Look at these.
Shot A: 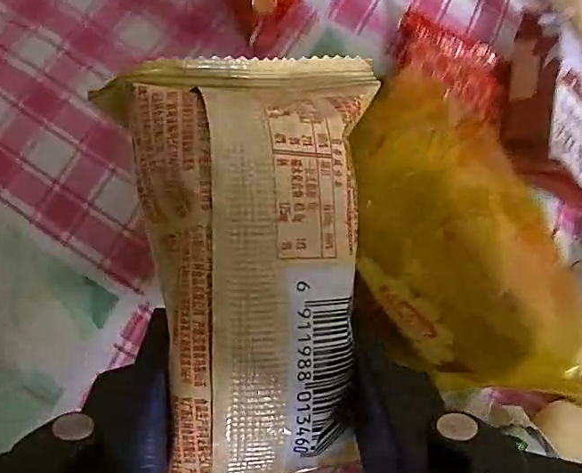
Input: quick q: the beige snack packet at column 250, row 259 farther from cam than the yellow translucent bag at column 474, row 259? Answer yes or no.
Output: No.
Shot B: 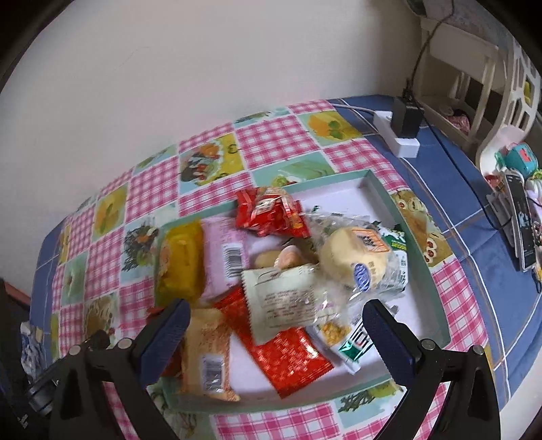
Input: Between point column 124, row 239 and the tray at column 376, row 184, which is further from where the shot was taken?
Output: Point column 124, row 239.
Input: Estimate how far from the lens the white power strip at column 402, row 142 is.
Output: 26.4cm.
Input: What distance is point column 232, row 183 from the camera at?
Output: 30.3cm.
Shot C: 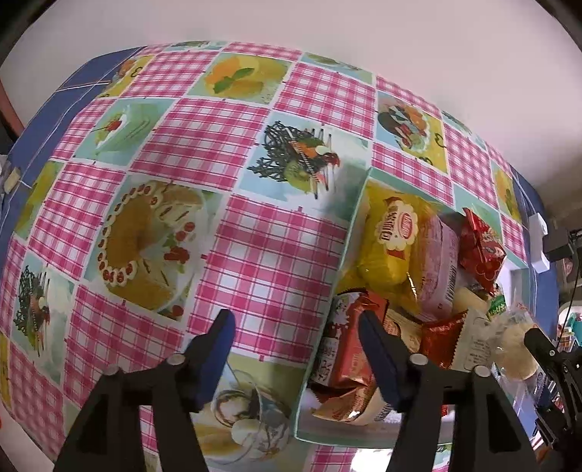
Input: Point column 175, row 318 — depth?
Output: 15.7cm.
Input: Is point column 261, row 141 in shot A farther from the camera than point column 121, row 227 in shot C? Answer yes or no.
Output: No.
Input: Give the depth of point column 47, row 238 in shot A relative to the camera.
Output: 15.4cm.
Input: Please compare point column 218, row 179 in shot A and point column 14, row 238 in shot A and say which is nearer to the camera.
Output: Point column 218, row 179 in shot A.
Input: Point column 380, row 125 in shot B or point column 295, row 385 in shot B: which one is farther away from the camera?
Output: Point column 380, row 125 in shot B.
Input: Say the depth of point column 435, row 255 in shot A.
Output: 13.4cm.
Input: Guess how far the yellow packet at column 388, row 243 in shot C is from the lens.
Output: 15.2cm.
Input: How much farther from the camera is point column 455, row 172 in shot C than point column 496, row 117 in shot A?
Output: 7.2cm.
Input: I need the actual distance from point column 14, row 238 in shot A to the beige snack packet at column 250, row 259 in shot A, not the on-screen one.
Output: 9.6cm.
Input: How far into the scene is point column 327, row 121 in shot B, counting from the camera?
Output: 35.0cm.
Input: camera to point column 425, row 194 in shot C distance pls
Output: 19.9cm.
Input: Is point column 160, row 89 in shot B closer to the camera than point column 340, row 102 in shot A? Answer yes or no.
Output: No.
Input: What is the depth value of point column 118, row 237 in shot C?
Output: 17.0cm.
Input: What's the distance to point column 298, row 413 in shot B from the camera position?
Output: 14.9cm.
